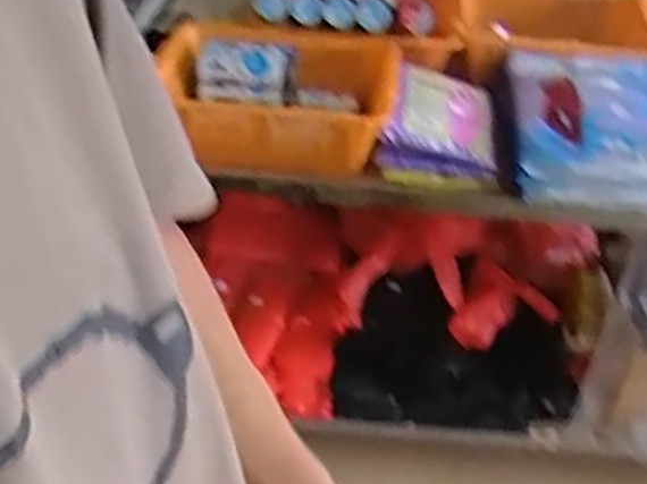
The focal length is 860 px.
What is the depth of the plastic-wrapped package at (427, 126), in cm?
140.6
